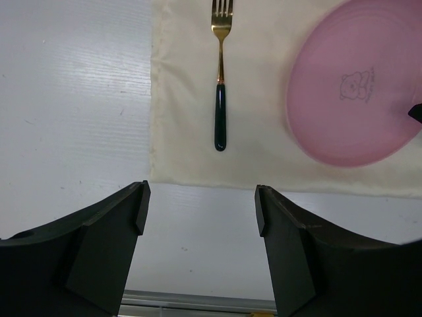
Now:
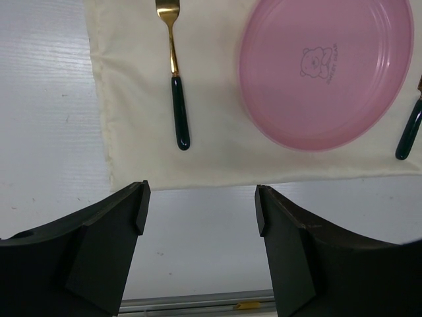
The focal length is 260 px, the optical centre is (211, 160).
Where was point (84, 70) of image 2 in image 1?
[142, 72]
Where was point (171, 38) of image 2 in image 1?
[220, 51]
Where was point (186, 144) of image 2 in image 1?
[222, 147]
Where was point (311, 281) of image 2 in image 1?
on the gripper
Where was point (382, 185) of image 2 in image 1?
[406, 209]
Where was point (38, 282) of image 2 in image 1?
on the gripper
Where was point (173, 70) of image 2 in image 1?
[218, 79]
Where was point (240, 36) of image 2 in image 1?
[282, 54]
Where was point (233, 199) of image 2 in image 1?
hidden
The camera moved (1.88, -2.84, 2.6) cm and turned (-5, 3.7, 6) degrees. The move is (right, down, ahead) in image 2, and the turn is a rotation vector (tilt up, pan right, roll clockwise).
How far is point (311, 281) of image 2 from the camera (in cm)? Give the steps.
In image 1: it moves with the camera, so can't triangulate
Depth by eye: about 7.2 cm
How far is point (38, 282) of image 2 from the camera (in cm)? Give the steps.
In image 1: it moves with the camera, so can't triangulate
Depth by eye: about 6.2 cm
